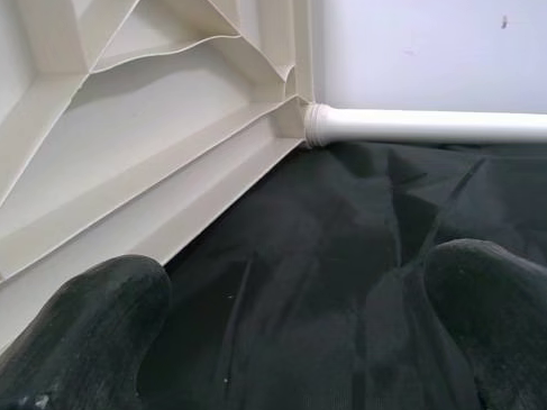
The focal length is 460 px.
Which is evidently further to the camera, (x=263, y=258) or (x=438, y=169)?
(x=438, y=169)

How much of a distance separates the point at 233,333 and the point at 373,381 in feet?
0.249

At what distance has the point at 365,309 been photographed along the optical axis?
0.245m

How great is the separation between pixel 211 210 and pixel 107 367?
0.319m

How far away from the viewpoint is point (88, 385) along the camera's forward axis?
0.063m

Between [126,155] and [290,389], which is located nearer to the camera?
[290,389]

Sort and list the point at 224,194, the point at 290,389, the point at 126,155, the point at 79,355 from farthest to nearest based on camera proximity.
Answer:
the point at 224,194, the point at 126,155, the point at 290,389, the point at 79,355

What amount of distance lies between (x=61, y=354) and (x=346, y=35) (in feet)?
1.707

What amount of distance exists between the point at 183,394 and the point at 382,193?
0.874ft

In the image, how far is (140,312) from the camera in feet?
0.276

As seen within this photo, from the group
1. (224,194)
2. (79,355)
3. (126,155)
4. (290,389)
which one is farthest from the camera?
(224,194)

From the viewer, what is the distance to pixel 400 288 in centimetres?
26.0

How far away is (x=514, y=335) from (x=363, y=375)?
0.136m

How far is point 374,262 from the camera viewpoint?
0.292m

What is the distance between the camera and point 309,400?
18.8 cm

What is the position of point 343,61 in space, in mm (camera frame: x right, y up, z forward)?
(80, 165, 532)

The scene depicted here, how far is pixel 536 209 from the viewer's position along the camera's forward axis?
13.69 inches

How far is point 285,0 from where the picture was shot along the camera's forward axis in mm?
496

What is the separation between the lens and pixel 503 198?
0.371 m

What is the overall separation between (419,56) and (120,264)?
515mm

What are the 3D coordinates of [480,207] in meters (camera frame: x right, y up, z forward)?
(0.160, -0.002, 0.357)

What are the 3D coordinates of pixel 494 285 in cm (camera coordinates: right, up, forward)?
(3.8, -1.4, 8.0)
